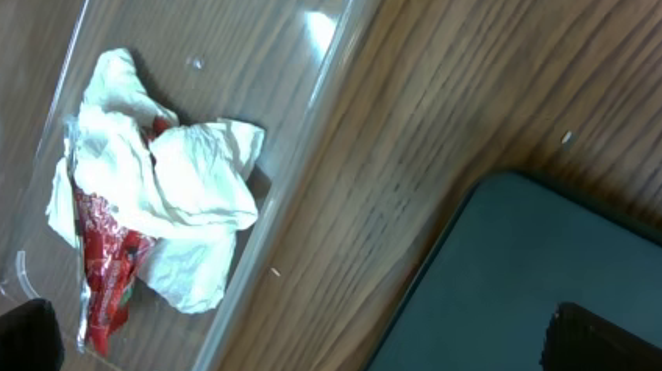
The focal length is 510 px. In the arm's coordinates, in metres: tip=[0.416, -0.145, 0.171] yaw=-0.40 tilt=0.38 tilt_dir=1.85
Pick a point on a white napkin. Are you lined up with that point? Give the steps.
White napkin: at (177, 198)
Where the gripper would land: (385, 166)
Error right in the image ≈ -0.103 m
Error up in the image ≈ -0.016 m
Image right, in the arm's axes = (cos(yaw), sin(yaw)) = (cos(-0.40), sin(-0.40)) = (0.921, -0.389)
Image up, in the arm's axes = (-sin(yaw), cos(yaw)) = (0.389, 0.921)
Move = error right × image right + error up × image up = -0.103 × (0.921, -0.389) + (-0.016) × (0.389, 0.921) = (-0.101, 0.025) m
Target = tip + move = (0.416, -0.145) + (-0.101, 0.025) = (0.315, -0.120) m
Distance to move = √((-0.101)² + 0.025²) = 0.104 m
Lined up (within 0.02 m)? 0.104 ≥ 0.02, so no
